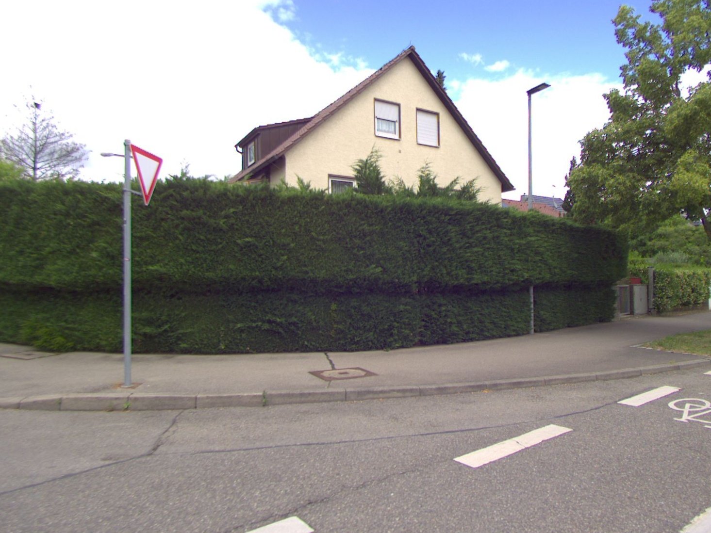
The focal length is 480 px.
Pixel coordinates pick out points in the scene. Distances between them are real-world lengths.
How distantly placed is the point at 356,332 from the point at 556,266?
6026 mm

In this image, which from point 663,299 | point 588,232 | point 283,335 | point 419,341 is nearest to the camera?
point 283,335

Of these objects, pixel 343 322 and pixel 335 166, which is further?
pixel 335 166

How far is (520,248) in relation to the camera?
10.9 meters

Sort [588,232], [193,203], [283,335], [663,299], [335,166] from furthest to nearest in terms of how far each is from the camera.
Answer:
[663,299]
[335,166]
[588,232]
[283,335]
[193,203]

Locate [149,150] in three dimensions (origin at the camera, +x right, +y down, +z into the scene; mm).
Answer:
(-2874, -1569, 6939)

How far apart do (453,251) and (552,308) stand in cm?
447

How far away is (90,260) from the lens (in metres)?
8.48

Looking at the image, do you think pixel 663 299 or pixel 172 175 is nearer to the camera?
pixel 172 175

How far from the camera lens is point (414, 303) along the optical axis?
9.65 m

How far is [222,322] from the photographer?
8.62 metres

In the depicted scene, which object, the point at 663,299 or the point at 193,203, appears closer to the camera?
the point at 193,203

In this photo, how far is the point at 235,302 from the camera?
862cm

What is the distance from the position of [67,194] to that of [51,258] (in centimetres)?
113

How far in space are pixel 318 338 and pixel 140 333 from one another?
308cm

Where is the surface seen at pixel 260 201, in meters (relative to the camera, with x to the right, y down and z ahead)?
(-1.61, -1.08, 8.36)

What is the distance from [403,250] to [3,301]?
25.9ft

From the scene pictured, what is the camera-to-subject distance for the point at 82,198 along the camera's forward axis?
847 centimetres

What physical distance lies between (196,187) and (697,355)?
9280mm

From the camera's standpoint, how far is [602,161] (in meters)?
11.7

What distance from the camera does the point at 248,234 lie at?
829cm

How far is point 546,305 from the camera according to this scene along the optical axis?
12273 mm

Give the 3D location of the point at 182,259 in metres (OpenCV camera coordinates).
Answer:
(-2.87, -0.10, 8.19)
